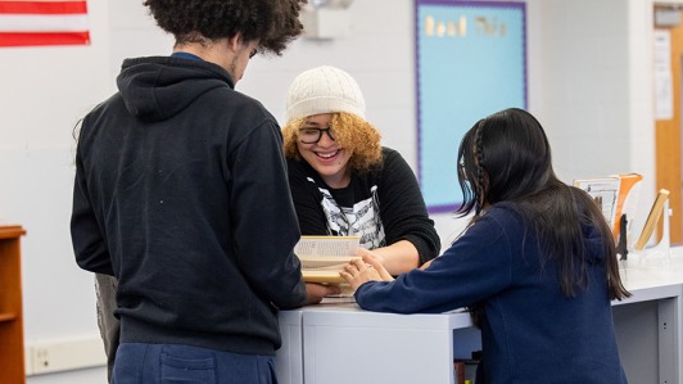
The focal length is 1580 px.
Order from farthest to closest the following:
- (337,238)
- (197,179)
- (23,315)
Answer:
1. (23,315)
2. (337,238)
3. (197,179)

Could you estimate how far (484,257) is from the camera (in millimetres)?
3310

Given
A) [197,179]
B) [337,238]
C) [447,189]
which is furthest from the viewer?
[447,189]

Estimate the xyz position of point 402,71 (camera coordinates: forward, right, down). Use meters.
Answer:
(9.54, 0.37, -0.72)

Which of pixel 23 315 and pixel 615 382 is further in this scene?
pixel 23 315

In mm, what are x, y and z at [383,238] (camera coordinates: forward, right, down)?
(3955, 104, 116)

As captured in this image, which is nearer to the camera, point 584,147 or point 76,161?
point 76,161

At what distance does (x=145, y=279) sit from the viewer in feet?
10.2

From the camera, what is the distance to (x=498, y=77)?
1040cm

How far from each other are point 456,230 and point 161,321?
6647 mm

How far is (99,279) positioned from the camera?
357 centimetres

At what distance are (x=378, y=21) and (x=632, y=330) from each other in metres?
5.34

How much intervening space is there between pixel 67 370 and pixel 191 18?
4.54 m

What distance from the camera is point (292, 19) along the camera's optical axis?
10.8 feet

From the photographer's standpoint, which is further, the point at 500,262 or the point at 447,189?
the point at 447,189

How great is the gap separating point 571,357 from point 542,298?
0.45 ft

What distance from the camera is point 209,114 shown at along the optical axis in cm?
308

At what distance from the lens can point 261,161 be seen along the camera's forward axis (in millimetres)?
3049

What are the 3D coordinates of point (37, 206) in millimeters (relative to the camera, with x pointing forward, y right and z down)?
(7298, -1404, 65)

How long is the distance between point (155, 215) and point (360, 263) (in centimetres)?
71

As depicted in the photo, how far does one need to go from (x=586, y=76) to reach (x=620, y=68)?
26 centimetres

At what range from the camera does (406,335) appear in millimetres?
3497

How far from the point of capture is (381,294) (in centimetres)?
351
